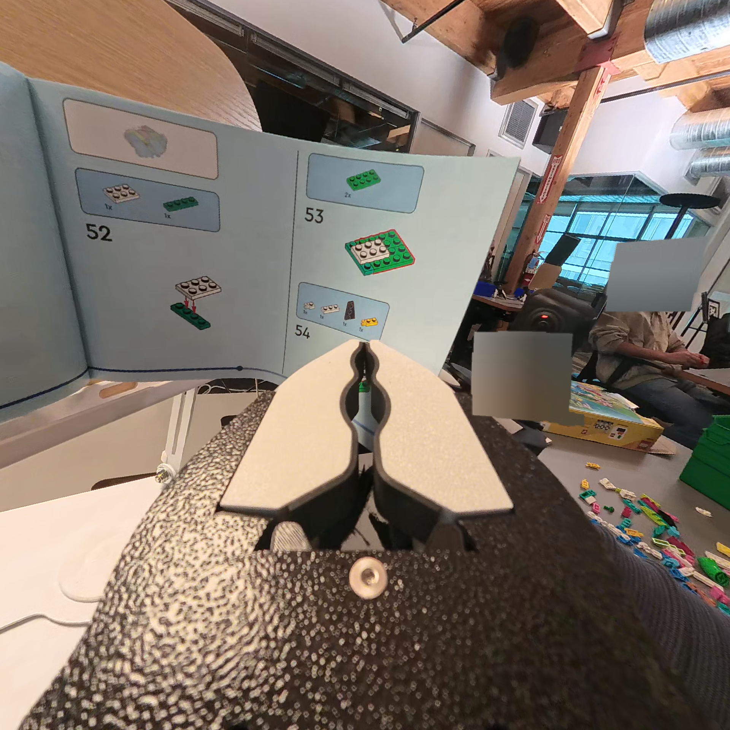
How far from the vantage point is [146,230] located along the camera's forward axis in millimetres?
148

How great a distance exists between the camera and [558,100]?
417.8 cm

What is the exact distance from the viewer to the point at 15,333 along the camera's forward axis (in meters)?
0.126

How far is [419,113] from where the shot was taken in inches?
139.78

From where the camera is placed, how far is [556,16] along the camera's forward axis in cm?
313.4

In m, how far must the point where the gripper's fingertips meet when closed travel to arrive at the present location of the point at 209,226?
0.098

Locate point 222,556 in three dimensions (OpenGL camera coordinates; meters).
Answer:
(-0.026, -0.035, -0.056)

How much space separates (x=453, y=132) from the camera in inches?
151.89

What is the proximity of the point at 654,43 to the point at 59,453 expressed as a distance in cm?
369.2

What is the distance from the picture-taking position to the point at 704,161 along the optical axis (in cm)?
399.8

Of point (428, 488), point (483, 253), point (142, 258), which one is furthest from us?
point (142, 258)

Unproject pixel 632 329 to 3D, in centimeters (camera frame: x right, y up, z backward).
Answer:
(175.7, 23.4, -201.5)

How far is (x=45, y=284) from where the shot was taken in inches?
5.34

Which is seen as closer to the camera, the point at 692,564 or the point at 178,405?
the point at 178,405

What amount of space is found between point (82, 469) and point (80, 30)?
13.50 inches

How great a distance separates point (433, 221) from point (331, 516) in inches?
4.76

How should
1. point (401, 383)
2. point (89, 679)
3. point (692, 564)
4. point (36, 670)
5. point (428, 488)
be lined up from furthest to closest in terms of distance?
1. point (692, 564)
2. point (36, 670)
3. point (401, 383)
4. point (428, 488)
5. point (89, 679)

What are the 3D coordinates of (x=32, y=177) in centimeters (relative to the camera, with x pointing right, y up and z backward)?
(-13.8, 7.8, -12.7)

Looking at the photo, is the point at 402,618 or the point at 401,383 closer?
the point at 402,618

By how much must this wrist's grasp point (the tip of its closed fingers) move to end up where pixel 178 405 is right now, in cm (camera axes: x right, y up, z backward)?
(-16.2, -4.4, -12.2)

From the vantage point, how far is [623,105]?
3.784 meters

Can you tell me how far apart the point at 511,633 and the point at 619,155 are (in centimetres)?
564.7

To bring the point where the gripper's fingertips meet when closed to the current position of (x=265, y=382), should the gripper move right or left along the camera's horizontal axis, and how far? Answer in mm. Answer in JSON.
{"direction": "left", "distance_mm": 186}

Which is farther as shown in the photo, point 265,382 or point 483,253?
point 265,382

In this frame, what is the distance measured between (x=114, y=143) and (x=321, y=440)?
0.166 meters

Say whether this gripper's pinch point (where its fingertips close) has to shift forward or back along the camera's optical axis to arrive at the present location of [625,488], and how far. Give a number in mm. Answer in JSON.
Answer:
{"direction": "forward", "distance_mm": 352}

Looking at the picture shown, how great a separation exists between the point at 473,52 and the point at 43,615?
16.797 ft
